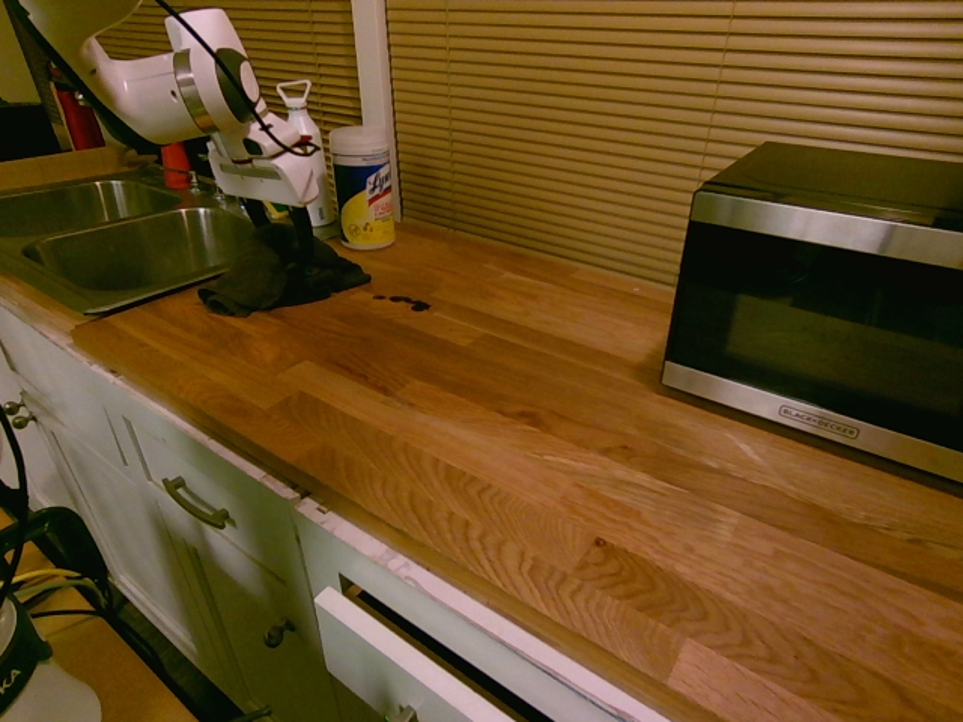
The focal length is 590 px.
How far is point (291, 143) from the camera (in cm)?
81.2
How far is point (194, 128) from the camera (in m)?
0.716
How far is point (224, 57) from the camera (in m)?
0.692
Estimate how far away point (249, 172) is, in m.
0.871
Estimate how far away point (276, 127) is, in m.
0.815
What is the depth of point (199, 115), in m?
0.701
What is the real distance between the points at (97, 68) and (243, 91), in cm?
14.8
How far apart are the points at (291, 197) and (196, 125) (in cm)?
15.9
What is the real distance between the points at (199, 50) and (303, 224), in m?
0.267
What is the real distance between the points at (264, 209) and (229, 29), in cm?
26.7
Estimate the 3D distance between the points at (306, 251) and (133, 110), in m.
0.299
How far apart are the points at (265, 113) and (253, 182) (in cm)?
10.3
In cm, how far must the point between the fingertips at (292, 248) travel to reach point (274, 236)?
4.2
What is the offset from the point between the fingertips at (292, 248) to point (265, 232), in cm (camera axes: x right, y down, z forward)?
-4.3, -2.6, -0.4
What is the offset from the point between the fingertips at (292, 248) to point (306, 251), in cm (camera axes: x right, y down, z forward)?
3.3, 1.2, -3.7
